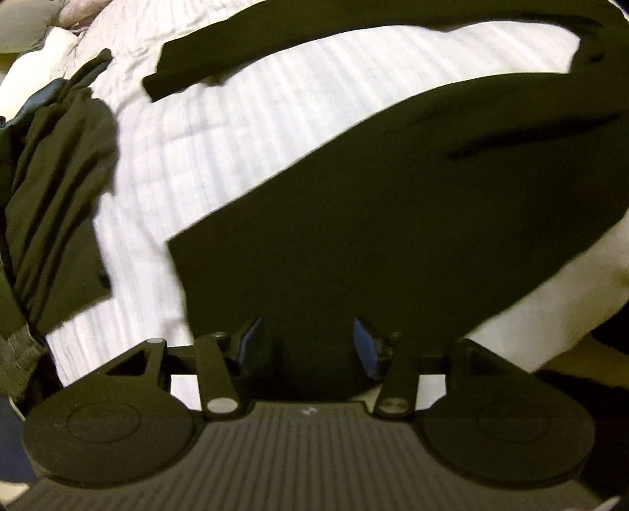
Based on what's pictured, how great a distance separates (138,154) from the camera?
287 mm

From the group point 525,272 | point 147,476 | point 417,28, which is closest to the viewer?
point 147,476

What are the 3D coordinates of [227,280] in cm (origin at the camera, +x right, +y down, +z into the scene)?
(-6.7, 1.3, 22.2)

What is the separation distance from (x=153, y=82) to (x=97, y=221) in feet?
0.68

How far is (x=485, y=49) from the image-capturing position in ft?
0.73

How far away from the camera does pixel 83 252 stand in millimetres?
234

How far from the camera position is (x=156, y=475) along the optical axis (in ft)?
0.13

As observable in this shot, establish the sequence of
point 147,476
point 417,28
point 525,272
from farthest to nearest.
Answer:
1. point 417,28
2. point 525,272
3. point 147,476

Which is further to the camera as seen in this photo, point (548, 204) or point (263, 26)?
point (263, 26)

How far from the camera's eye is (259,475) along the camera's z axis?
45mm

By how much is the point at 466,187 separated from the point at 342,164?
10.2 centimetres

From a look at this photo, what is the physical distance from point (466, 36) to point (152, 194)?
0.40 meters

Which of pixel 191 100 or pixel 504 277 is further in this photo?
pixel 191 100

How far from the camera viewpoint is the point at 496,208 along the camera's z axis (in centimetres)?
19.2

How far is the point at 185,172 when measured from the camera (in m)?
0.27

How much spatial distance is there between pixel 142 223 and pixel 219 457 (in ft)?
0.91

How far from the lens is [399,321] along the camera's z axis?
187 millimetres

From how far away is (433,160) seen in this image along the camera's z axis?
0.21m

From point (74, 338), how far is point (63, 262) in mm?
82

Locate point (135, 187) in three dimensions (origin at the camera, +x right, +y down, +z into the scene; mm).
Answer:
(-197, -84, 274)

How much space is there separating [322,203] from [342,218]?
21 millimetres

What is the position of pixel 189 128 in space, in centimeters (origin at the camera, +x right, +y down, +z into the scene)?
(-14.1, -15.3, 28.6)

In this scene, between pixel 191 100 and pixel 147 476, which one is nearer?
pixel 147 476
